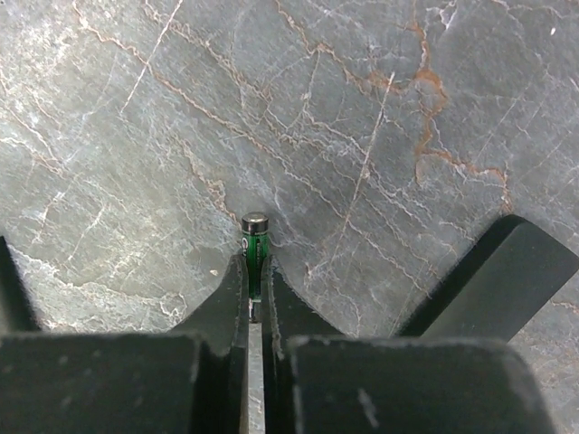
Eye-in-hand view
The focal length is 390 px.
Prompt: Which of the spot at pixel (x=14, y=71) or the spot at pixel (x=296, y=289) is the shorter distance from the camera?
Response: spot at pixel (x=14, y=71)

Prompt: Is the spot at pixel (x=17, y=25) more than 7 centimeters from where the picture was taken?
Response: Yes.

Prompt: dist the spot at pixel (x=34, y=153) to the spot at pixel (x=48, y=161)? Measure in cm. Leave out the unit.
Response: 0.5

